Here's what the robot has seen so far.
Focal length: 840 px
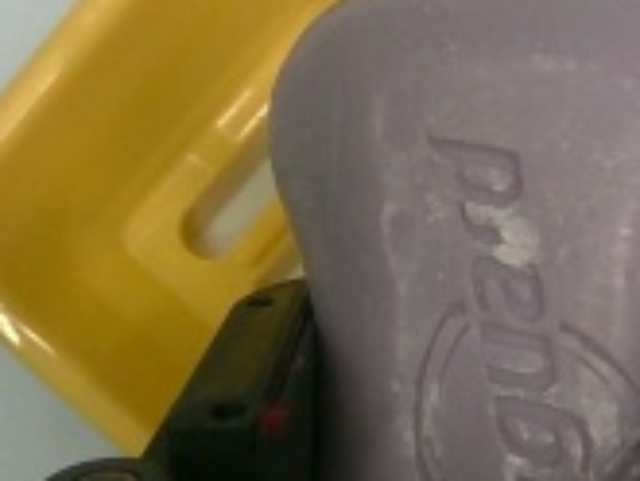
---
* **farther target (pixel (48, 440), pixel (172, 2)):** pixel (48, 440)
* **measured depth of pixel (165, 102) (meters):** 0.147
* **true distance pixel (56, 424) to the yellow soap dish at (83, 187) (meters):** 0.050
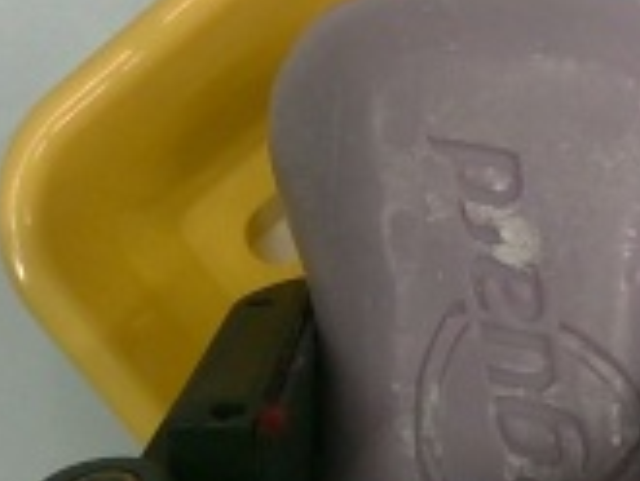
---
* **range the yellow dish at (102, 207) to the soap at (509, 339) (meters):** 0.076
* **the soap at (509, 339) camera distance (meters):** 0.071
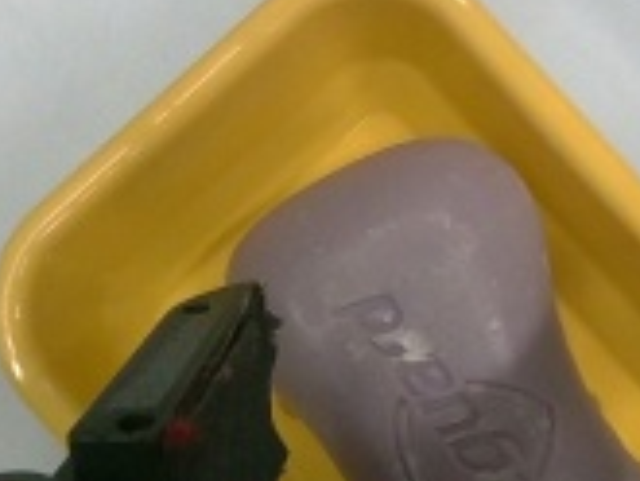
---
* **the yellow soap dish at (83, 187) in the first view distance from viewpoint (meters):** 0.146
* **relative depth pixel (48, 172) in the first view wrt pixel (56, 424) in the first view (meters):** -0.028
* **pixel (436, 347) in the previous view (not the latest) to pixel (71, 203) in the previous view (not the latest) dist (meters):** 0.068
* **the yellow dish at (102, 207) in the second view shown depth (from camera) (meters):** 0.129
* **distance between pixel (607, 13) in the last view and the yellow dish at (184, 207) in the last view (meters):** 0.088
